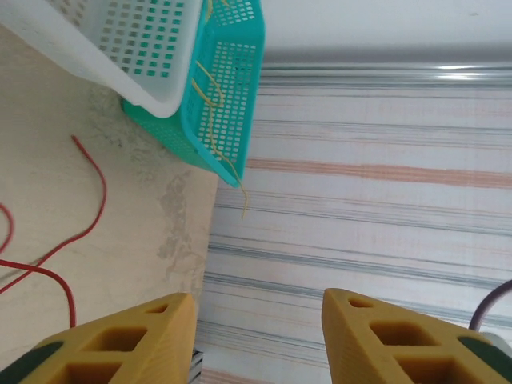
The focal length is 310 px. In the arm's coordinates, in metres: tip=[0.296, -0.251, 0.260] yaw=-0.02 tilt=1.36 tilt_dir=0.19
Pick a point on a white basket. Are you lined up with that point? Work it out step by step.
White basket: pixel (120, 40)
Going straight down, the gripper lands: left of the image
Offset right in the image ~ 0.230 m
Offset up in the image ~ 0.127 m
Image right, in the arm's axes = (cos(yaw), sin(yaw)) = (cos(-0.02), sin(-0.02)) = (1.000, -0.020)
Image up, in the arm's axes = (-sin(yaw), cos(yaw)) = (0.020, 1.000)
Move = offset right * image right + offset up * image up = 0.230 * (1.000, -0.020) + 0.127 * (0.020, 1.000) = (0.233, 0.122) m
Target = tip + move = (0.296, -0.251) + (0.233, 0.122) = (0.529, -0.129) m
Distance to move = sqrt(0.233**2 + 0.122**2) = 0.263 m
Lined up (within 0.02 m)? 0.263 >= 0.02, so no
